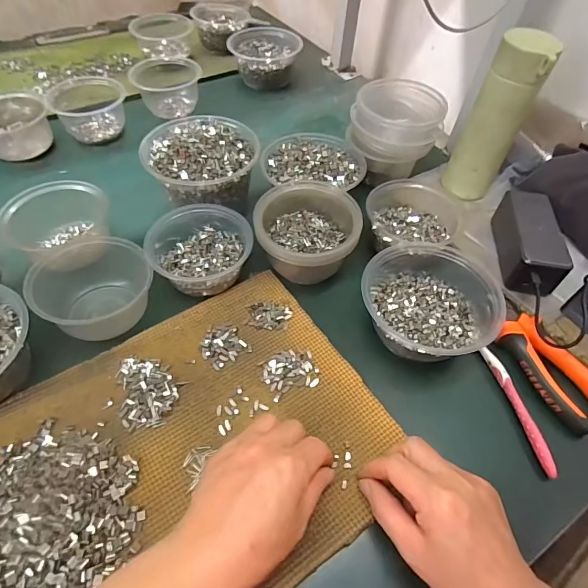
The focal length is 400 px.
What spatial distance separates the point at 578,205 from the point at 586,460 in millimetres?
306

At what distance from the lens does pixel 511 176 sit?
1.851 feet

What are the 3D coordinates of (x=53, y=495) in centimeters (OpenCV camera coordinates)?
(-18.4, 15.5, 30.3)

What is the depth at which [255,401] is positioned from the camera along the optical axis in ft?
1.214

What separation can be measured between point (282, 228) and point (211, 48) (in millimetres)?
551

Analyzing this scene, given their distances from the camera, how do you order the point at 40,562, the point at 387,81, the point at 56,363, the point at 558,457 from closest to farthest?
the point at 40,562 < the point at 558,457 < the point at 56,363 < the point at 387,81

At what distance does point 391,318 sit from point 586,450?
0.212 m

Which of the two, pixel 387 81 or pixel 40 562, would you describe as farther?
pixel 387 81

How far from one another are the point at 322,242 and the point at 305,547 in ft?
0.952

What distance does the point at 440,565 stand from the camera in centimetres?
25.6

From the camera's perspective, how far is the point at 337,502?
32.0cm

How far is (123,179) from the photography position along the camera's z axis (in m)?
0.582

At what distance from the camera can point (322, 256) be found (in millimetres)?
423

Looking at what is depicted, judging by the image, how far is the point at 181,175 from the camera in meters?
0.467

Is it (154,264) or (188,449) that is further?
(154,264)

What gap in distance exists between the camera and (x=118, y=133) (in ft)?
2.071

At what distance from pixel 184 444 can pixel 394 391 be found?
8.57 inches

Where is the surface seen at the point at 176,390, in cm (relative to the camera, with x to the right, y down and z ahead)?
(-11.1, 9.1, 37.4)

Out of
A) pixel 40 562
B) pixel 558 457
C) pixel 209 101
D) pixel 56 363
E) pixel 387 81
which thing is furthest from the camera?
pixel 209 101

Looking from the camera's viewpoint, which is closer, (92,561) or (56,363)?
(92,561)

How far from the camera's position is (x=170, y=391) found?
37.1cm

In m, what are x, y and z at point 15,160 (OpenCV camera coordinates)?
(-0.413, -0.198, 0.588)

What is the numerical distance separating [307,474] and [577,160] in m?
0.529
